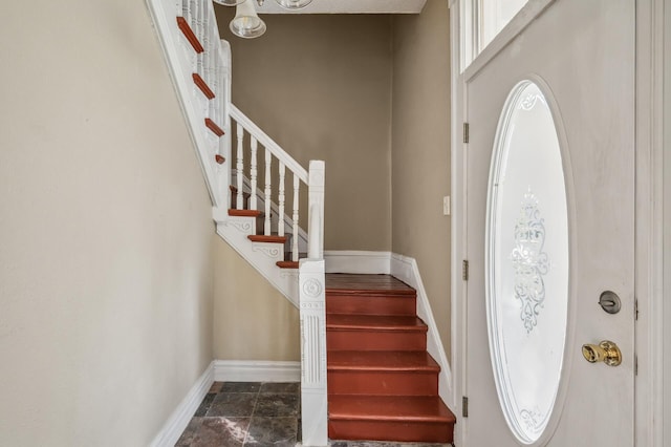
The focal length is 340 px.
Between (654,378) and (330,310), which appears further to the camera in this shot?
(330,310)

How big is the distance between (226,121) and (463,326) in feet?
7.48

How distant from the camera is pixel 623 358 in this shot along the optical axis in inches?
34.6

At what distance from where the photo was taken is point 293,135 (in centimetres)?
373

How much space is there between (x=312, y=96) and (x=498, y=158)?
2658 millimetres

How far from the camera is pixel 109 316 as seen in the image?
1269mm

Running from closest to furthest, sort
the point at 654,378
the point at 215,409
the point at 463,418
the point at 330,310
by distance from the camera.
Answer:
the point at 654,378 < the point at 463,418 < the point at 215,409 < the point at 330,310

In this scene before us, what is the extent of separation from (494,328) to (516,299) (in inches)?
8.6

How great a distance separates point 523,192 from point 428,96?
136cm

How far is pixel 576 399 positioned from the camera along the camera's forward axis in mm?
1042

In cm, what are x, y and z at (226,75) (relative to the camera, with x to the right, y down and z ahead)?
(-87, -119, 272)

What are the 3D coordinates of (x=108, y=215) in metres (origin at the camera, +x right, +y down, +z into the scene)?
(-0.85, -0.03, 1.27)

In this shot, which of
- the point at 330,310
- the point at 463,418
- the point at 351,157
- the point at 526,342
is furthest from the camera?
the point at 351,157

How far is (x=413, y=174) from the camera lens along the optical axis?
9.32 feet

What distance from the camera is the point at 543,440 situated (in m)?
1.19

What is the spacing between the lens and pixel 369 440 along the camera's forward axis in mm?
1933

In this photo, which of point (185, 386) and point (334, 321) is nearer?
point (185, 386)

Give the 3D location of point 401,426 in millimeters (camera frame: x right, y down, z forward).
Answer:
(371, 1148, 1919)

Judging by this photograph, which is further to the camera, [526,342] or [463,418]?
[463,418]

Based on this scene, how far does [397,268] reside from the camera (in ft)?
10.9

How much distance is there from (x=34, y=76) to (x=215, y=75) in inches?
70.5

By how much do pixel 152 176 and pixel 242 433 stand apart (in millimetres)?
1525

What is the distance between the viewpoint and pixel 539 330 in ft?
4.13
